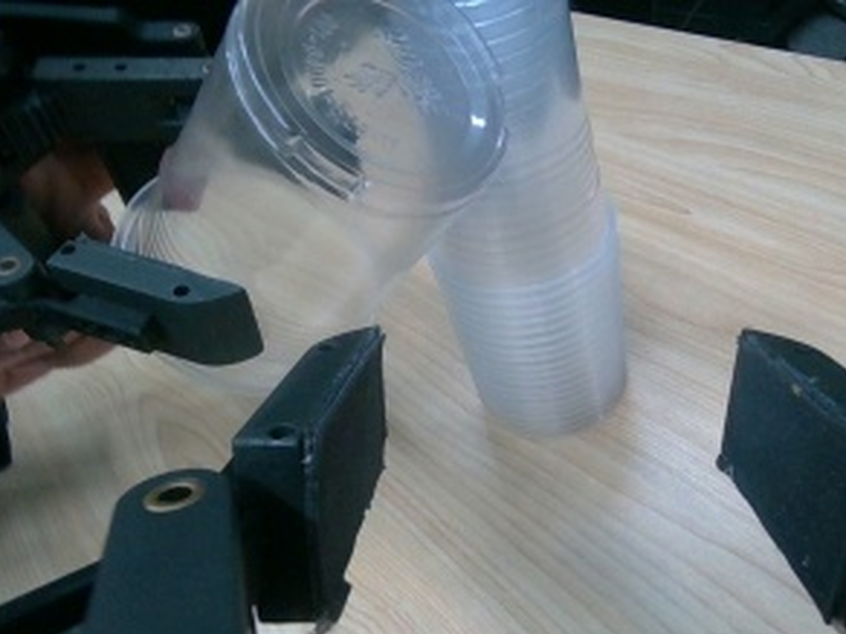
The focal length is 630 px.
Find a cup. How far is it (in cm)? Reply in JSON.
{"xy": [334, 151], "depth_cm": 10.0}
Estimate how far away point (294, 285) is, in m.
0.125
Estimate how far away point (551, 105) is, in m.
0.179
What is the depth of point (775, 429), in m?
0.087
